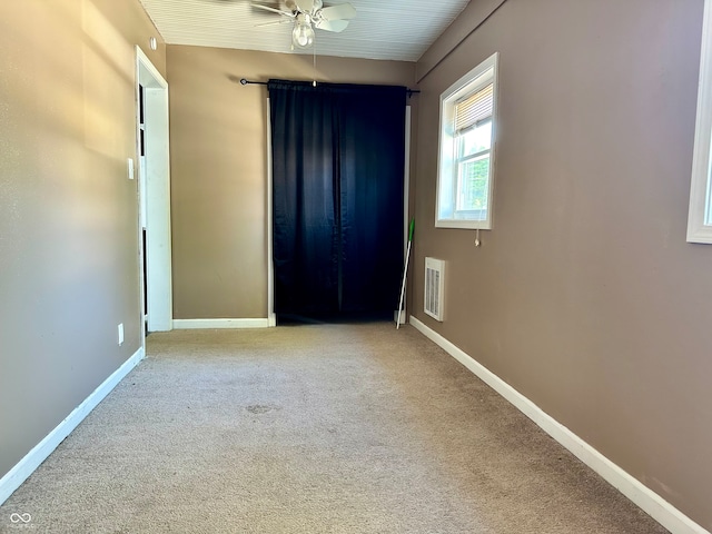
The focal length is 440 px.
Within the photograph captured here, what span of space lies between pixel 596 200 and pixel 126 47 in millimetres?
3018

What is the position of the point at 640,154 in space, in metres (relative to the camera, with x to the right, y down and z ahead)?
(1.06, -0.42, 1.62)

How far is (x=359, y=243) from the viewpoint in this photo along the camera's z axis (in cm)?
435

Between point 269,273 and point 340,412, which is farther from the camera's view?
point 269,273

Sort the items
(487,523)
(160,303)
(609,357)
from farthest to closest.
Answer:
(160,303), (609,357), (487,523)

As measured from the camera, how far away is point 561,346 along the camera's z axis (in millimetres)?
2098

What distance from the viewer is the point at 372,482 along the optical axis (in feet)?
5.68

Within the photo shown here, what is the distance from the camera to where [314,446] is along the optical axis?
2000 mm

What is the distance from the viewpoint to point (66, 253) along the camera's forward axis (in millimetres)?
2072

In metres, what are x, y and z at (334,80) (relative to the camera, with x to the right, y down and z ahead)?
(-0.21, -1.81, 4.25)

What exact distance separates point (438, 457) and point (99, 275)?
205cm

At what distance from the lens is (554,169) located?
2.15m

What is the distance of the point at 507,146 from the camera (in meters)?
2.60

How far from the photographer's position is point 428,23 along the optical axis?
11.6ft

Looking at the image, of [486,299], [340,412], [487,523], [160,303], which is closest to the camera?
[487,523]

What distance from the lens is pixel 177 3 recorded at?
3.22 metres

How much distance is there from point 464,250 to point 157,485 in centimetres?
238

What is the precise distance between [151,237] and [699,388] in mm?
4061

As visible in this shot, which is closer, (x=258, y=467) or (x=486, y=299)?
(x=258, y=467)

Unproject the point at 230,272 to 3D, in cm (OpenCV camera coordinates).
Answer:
(-122, 5, 425)

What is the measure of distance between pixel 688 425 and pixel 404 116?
3.54 meters

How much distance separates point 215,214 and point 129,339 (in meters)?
1.57

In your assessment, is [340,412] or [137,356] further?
[137,356]
